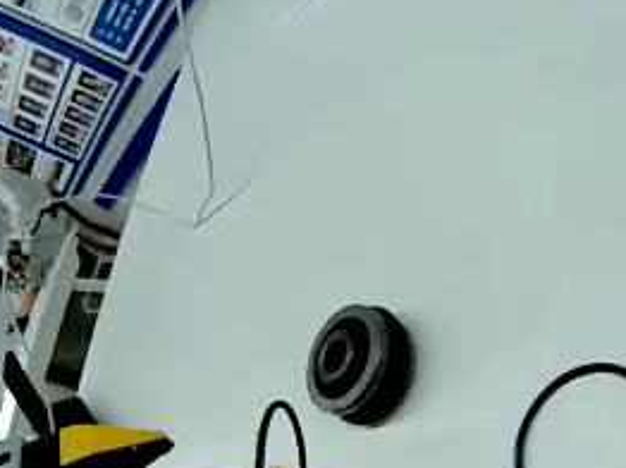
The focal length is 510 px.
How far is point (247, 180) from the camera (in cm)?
40.1
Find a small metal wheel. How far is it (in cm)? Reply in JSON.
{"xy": [359, 371], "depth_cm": 16.7}
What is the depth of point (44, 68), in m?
2.884
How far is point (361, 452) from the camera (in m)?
0.173
